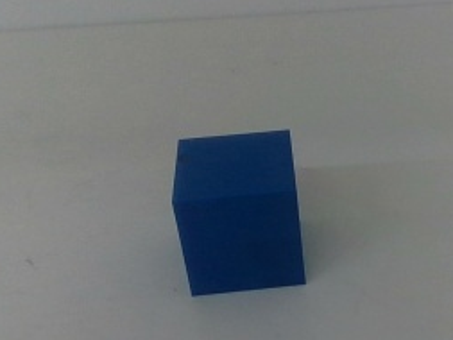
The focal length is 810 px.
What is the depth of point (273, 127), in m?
0.476
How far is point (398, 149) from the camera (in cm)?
44.7
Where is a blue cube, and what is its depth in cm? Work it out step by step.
Position in the image: (239, 210)
Edge pixels: (228, 136), (244, 291)
Apparent span = √((244 - 228)² + (291 - 136)²) = 156 px
True span ≈ 6.9 cm
Distance from the camera = focal length · true span / apparent span = 810 · 6.9 / 156 = 35.8 cm
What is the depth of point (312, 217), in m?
0.401
